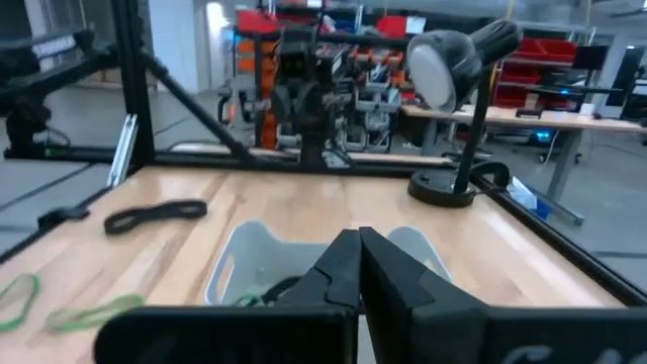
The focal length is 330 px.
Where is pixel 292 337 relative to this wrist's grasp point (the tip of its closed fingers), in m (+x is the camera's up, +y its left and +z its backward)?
(0.002, 0.014, 0.074)

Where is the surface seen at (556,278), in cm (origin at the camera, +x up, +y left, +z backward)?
(-12.4, -30.2, -42.4)

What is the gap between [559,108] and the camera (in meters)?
3.183

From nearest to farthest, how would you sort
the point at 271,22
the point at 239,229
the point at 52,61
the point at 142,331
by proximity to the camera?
the point at 142,331 → the point at 239,229 → the point at 52,61 → the point at 271,22

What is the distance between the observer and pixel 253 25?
8.229 feet

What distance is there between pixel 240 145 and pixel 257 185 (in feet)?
0.378

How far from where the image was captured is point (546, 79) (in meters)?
3.513

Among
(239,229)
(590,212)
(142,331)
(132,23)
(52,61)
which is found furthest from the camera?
(590,212)

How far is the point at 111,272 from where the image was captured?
37.4 cm

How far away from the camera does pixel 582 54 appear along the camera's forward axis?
3428 millimetres

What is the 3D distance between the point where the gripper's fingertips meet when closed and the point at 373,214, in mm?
457

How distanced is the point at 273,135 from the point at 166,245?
84.25 inches

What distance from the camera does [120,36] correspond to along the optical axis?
0.597 metres

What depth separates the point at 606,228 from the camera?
2.465m

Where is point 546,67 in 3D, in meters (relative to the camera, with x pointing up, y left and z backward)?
(1.252, -2.377, -3.492)

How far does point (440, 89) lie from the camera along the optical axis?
48.2 cm

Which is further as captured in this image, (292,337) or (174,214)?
(174,214)

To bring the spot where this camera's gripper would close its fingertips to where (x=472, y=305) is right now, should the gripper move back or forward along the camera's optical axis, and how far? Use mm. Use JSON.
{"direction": "back", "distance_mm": 54}

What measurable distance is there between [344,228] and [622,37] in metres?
5.836

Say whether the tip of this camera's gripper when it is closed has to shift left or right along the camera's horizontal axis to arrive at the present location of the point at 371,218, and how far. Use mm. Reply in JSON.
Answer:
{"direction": "right", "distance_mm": 66}

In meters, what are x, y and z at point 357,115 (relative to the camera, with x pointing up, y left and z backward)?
(0.471, -0.223, -2.277)

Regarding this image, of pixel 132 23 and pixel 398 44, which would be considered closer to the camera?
pixel 132 23

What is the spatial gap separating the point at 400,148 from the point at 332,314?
274.4 cm

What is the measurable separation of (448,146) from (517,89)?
882mm

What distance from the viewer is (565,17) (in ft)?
14.411

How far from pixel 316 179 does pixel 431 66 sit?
32.2cm

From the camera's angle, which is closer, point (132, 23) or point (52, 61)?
point (132, 23)
